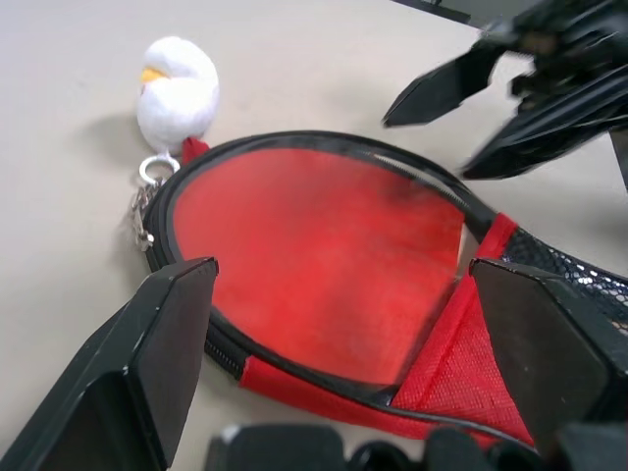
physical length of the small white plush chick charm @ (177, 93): 6.1cm
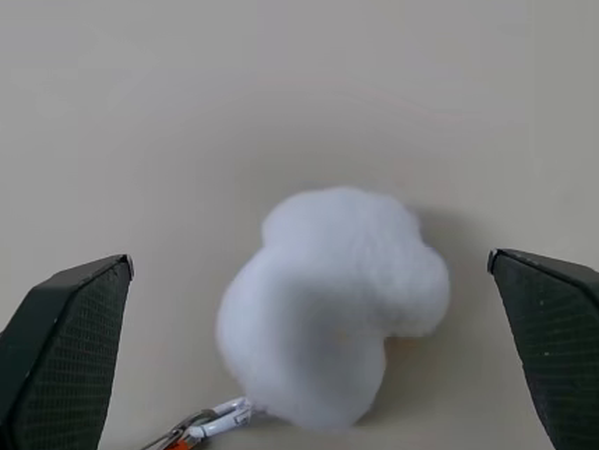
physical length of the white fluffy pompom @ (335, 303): 6.8cm
